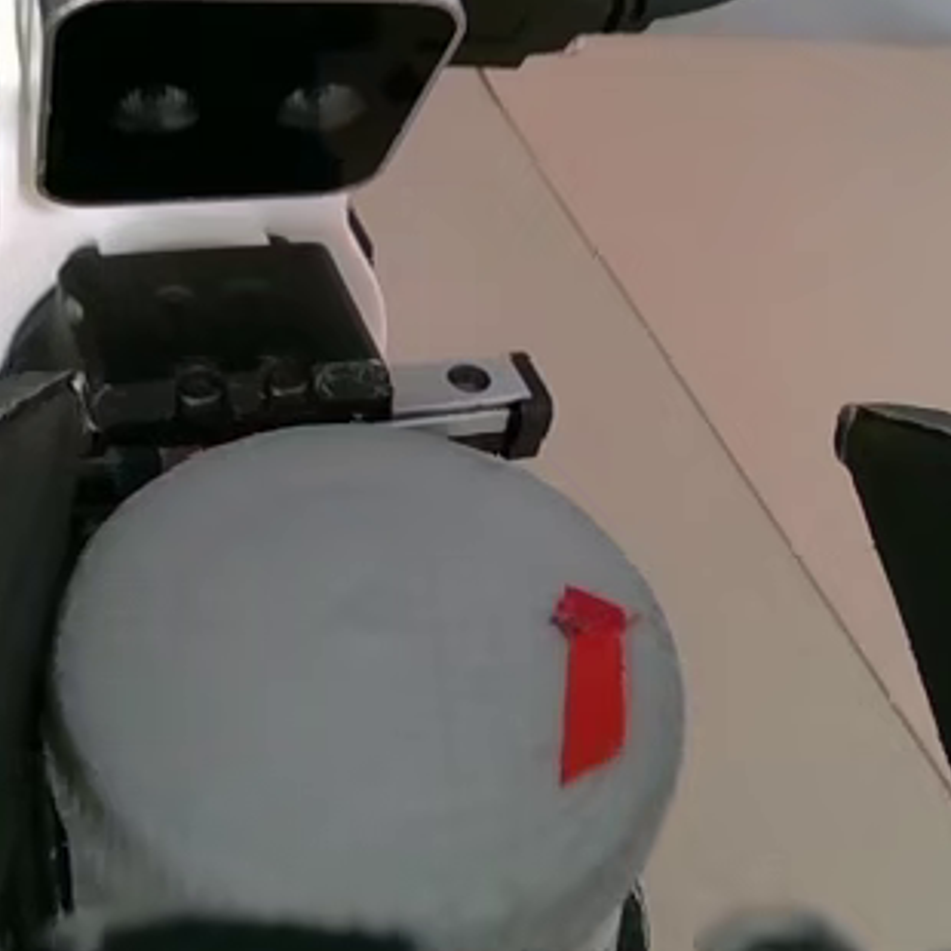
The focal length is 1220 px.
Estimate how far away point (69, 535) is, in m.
0.095
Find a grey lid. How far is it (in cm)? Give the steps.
Location: (354, 679)
Opposite edges: (59, 620), (675, 783)
Size in pixels = sqrt((675 - 59)^2 + (783 - 620)^2) = 637 px
True size: about 4.5 cm
Distance from the camera = focal length * true size / size in pixels = 1220 * 4.5 / 637 = 8.6 cm
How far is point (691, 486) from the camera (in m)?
0.434
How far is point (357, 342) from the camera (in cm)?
14.8
